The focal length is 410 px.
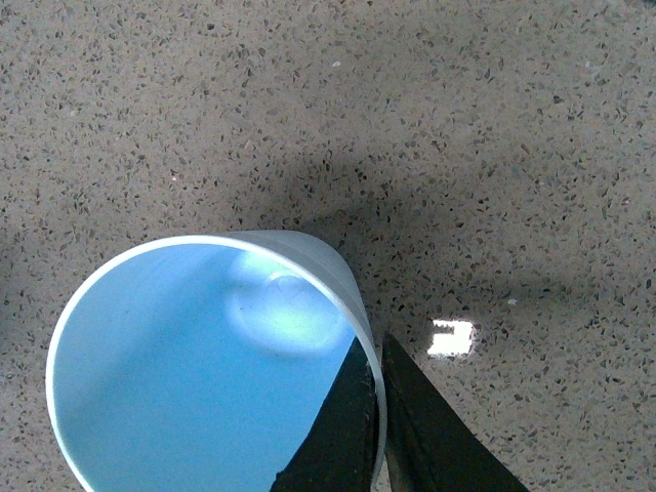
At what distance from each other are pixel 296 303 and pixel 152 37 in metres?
0.125

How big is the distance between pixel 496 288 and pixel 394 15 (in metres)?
0.113

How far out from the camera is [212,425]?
4.79 inches

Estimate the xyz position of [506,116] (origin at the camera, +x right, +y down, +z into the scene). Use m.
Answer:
(0.068, -0.051, 0.154)

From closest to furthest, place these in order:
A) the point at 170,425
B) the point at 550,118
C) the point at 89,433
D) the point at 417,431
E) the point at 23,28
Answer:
the point at 417,431 → the point at 89,433 → the point at 170,425 → the point at 550,118 → the point at 23,28

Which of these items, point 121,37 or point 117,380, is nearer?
point 117,380

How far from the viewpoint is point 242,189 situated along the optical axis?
0.549 ft

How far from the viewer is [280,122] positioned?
0.538 ft

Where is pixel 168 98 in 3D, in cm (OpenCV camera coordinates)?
(-6.6, -6.3, 16.8)

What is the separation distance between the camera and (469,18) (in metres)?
0.154

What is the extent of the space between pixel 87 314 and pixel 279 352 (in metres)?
0.090

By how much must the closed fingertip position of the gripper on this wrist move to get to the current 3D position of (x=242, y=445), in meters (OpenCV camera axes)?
(-0.033, 0.034, 0.018)

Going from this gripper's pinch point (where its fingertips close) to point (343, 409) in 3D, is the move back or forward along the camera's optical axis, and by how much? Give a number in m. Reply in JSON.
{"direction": "back", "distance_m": 0.028}

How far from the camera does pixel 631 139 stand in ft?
0.492

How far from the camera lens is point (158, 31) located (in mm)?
167

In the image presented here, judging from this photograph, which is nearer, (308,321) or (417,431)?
(417,431)

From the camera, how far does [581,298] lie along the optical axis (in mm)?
156

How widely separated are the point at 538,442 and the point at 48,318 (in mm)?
215

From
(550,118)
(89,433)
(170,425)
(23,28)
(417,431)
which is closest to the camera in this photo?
(417,431)

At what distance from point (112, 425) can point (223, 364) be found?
2.07 inches

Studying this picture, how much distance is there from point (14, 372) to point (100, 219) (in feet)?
0.272

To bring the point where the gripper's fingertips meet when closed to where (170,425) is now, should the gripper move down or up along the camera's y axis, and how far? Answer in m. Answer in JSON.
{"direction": "down", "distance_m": 0.026}

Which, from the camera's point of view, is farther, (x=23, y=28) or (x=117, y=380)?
(x=23, y=28)

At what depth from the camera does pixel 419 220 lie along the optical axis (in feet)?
0.526

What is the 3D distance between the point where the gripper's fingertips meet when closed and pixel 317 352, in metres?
0.068

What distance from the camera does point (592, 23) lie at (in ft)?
0.489

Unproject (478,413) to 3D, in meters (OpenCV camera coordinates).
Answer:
(0.060, 0.065, 0.163)
